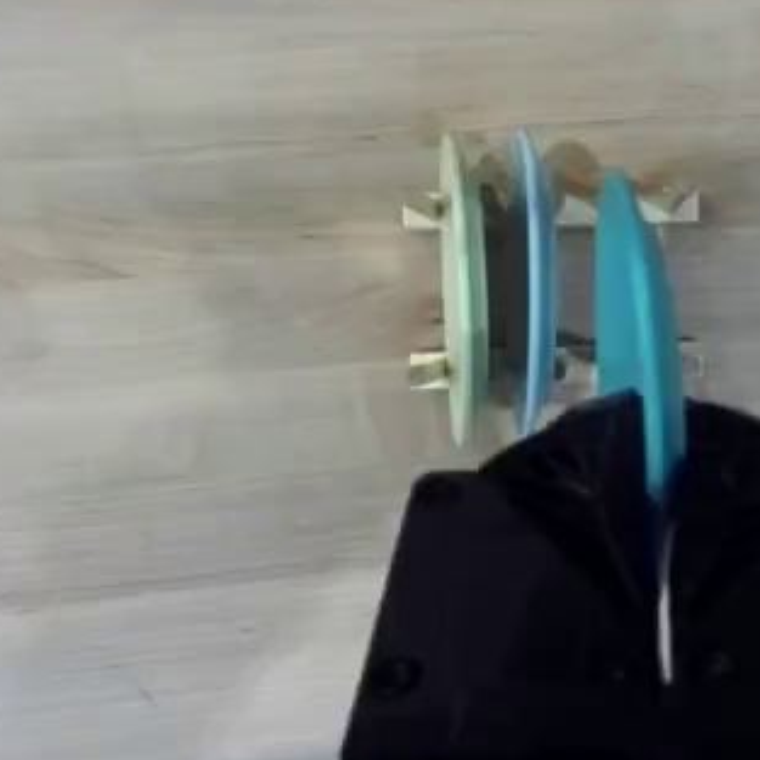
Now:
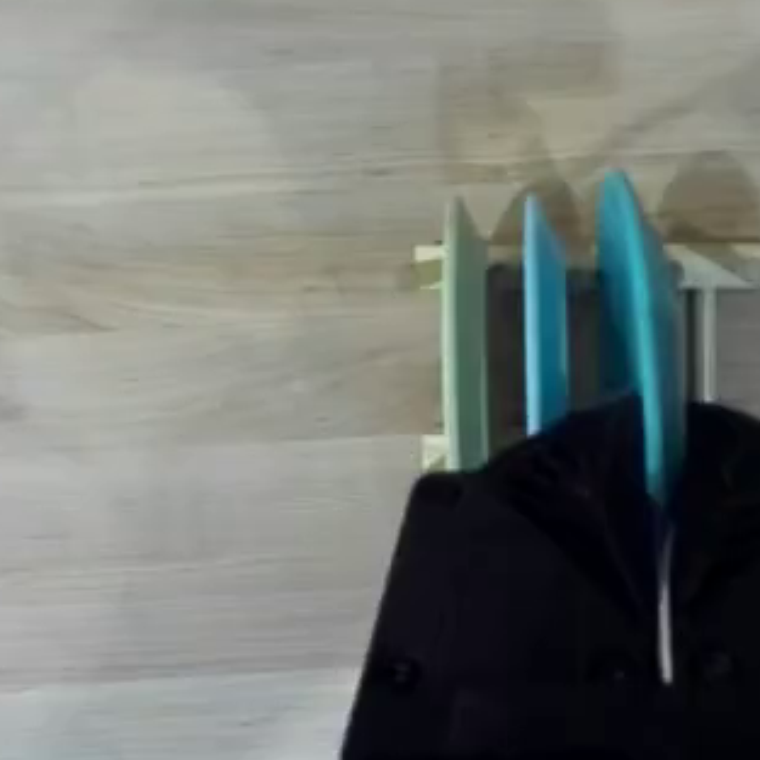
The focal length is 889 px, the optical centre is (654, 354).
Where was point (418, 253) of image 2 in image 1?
[404, 203]
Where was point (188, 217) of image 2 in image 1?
[201, 177]
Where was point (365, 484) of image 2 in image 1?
[357, 404]
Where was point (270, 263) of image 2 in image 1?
[274, 215]
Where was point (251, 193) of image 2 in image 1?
[257, 155]
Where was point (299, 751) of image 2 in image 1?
[301, 652]
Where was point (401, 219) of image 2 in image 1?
[389, 174]
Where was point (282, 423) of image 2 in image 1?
[284, 353]
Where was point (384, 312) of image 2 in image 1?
[373, 254]
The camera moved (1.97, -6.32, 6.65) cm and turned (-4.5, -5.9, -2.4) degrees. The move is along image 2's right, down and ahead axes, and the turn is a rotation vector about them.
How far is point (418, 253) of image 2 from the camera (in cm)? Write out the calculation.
Match in image 1: (404, 203)
Lens distortion: small
With the camera's turn undone = (404, 203) rotated by (4.5, 5.9, 2.4) degrees = (505, 126)
Disparity in y = 126 - 253 = -127 px
Pixels from centre = 126 - 354 = -228 px
Depth = (focal length × move down - pixels from centre × move ahead) / disparity = (889 × (-6.32) - (-228) × 6.65) / (-127) = (-5618.48 - (-1516.2)) / (-127) = -4102.28 / (-127) = 32.3 cm
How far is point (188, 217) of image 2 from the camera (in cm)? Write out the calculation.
Match in image 1: (201, 177)
Lens distortion: small
With the camera's turn undone = (201, 177) rotated by (4.5, 5.9, 2.4) degrees = (312, 96)
Disparity in x = 312 - 188 = 124 px
Pixels from centre = 312 - 654 = -342 px
Depth = (focal length × move right - pixels from centre × move ahead) / disparity = (889 × 1.97 - (-342) × 6.65) / 124 = (1751.33 - (-2274.3)) / 124 = 4025.63 / 124 = 32.5 cm
